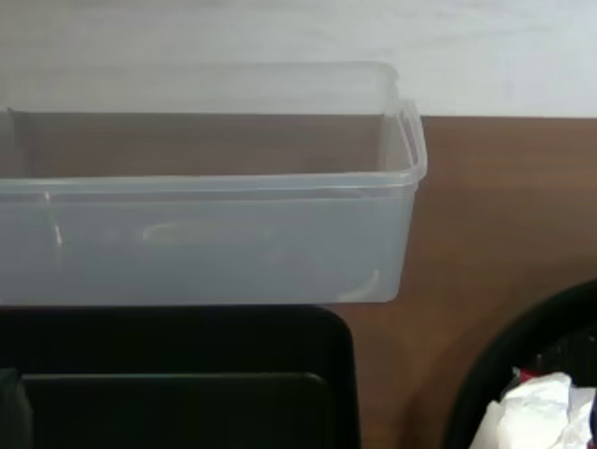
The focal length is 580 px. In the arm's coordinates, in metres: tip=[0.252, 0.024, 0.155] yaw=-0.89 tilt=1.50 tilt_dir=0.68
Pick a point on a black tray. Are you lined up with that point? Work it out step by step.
Black tray: pixel (193, 399)
Where the gripper would land if it went straight down: below the image
Offset right in the image ~ -0.064 m
Offset up in the image ~ 0.139 m
Image right, in the arm's axes = (cos(yaw), sin(yaw)) = (cos(-0.89), sin(-0.89)) = (0.629, -0.777)
Image up, in the arm's axes = (-sin(yaw), cos(yaw)) = (0.777, 0.629)
Move = offset right * image right + offset up * image up = -0.064 * (0.629, -0.777) + 0.139 * (0.777, 0.629) = (0.068, 0.137) m
Target = tip + move = (0.252, 0.024) + (0.068, 0.137) = (0.320, 0.161) m
Length of the move = sqrt(0.068**2 + 0.137**2) = 0.153 m
Lined up (within 0.02 m)? 0.153 >= 0.02, so no
